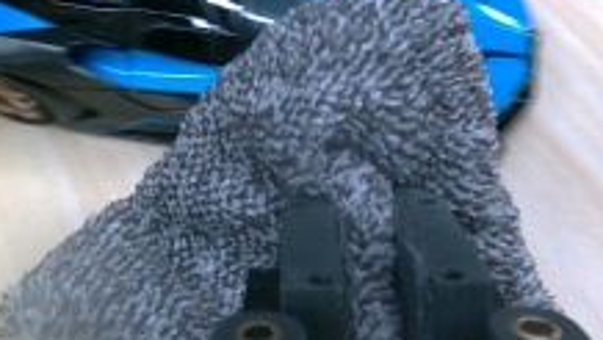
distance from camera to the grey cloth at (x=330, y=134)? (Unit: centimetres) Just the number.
8.7

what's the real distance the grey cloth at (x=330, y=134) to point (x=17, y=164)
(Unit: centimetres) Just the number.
9.9

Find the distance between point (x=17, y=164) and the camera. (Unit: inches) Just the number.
6.0

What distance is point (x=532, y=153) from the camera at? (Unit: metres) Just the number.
0.139

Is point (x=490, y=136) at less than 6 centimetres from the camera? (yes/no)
No

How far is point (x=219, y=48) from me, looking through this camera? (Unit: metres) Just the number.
0.129

